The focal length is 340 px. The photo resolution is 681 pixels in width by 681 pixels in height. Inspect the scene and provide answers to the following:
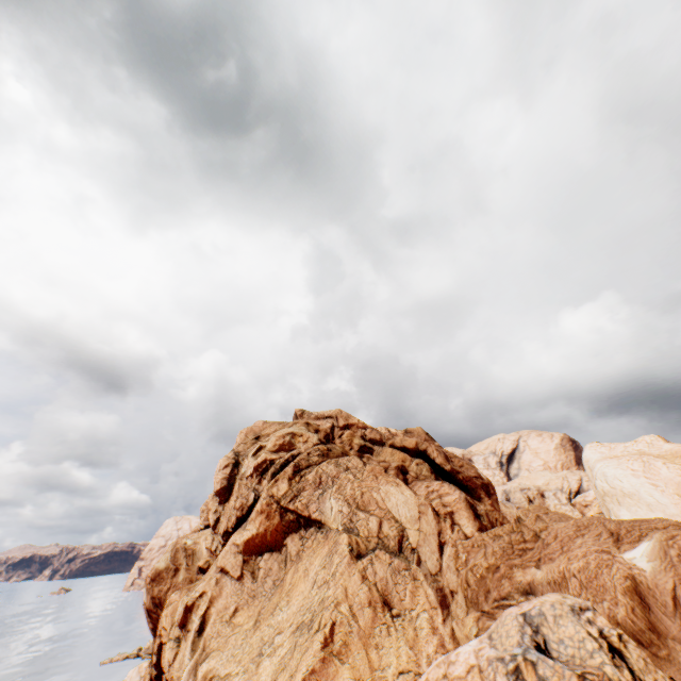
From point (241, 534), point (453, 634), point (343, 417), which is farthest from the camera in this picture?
point (343, 417)

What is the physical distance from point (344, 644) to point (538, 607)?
10940 mm

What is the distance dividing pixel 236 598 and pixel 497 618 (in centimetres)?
1703

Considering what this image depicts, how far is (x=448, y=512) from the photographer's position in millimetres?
30344

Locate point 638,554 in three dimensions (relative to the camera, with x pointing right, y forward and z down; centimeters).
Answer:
(1545, 1762, 1110)

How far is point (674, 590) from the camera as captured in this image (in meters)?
16.1

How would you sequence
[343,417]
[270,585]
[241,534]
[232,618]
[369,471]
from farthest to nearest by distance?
[343,417] > [369,471] > [241,534] > [270,585] > [232,618]

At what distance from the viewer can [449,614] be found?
22.4 m

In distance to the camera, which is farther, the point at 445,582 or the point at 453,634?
the point at 445,582

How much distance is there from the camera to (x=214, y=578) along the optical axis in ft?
81.1

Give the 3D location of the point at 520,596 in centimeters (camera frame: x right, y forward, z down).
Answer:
(1095, 2067, 1554)

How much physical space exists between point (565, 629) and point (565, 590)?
3185 mm

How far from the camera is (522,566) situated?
70.6ft

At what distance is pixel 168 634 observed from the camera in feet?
84.5

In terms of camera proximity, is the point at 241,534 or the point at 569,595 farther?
the point at 241,534

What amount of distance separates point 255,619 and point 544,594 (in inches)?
710

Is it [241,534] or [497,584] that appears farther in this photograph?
[241,534]

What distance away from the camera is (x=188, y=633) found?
76.9 feet

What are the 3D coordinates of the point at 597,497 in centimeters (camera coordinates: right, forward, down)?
(2432, 3222, 1485)

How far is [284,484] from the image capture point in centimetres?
2877

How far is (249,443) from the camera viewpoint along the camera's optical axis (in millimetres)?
34656

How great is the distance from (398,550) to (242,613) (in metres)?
11.6

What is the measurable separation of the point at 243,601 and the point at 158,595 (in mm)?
21902
